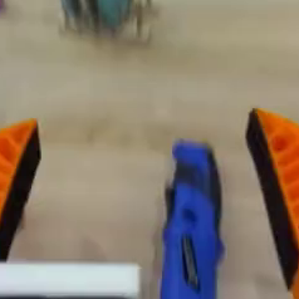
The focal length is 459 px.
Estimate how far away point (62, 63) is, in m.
0.61
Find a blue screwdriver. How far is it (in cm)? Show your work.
Position in the image: (192, 216)
Edge pixels: (162, 233), (220, 236)
Size in the image = sqrt((220 - 162)**2 + (236 - 233)**2) = 58 px
Real size ~ 5.3 cm
Depth = focal length * real size / size in the image = 459 * 5.3 / 58 = 41.9 cm
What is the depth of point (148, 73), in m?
0.59
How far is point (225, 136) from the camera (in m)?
0.53
